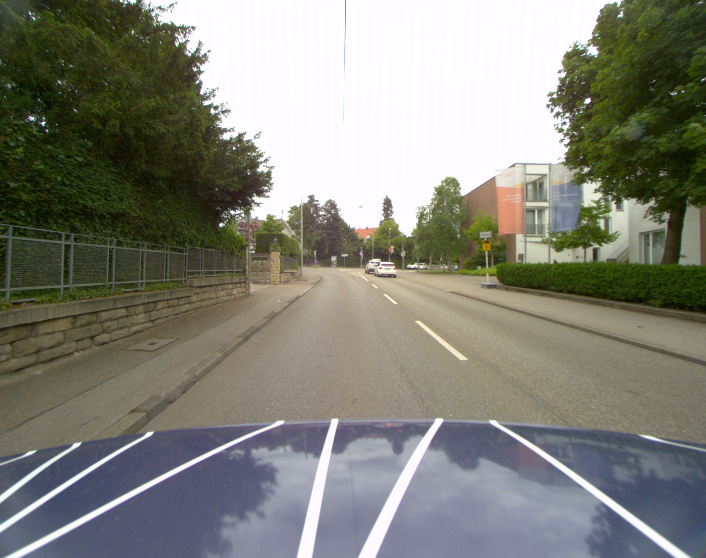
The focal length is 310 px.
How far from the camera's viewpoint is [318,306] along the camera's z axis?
11189 mm

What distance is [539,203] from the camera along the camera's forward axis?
93.4ft

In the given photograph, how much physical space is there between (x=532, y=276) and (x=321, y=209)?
63322 millimetres

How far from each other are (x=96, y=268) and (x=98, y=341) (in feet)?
4.06

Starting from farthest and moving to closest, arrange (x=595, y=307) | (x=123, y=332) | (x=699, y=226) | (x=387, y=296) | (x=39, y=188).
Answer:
(x=699, y=226), (x=387, y=296), (x=595, y=307), (x=123, y=332), (x=39, y=188)

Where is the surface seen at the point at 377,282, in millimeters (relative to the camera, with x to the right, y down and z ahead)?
(1689, 177, 22358)

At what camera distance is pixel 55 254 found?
416cm

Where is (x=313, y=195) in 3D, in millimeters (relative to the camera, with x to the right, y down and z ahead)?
(-10069, -20642, 74909)

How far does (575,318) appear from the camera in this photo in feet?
29.6

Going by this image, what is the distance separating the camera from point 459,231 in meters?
34.9

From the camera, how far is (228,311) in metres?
9.35

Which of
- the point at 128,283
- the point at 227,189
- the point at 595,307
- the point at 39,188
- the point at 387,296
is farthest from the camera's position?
the point at 387,296

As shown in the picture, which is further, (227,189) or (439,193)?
(439,193)

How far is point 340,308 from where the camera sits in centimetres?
1080

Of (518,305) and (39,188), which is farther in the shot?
(518,305)

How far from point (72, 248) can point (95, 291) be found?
2.60 ft

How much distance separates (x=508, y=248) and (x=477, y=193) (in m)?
9.87

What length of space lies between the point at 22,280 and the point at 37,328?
2.54 feet

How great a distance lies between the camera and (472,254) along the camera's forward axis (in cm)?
3221

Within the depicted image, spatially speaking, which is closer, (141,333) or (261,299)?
(141,333)

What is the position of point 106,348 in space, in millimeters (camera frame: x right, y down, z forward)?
(-4205, 1180, 5064)

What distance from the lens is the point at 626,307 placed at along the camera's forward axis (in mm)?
10052

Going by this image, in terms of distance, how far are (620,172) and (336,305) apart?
10636 mm
